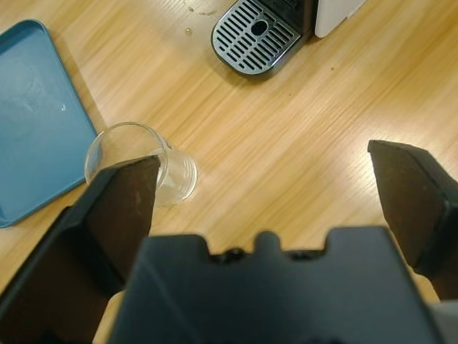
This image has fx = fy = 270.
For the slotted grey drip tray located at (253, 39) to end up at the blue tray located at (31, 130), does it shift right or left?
Left.
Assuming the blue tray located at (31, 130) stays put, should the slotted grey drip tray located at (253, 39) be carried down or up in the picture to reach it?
Down.
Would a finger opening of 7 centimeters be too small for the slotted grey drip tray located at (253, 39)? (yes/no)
Yes.
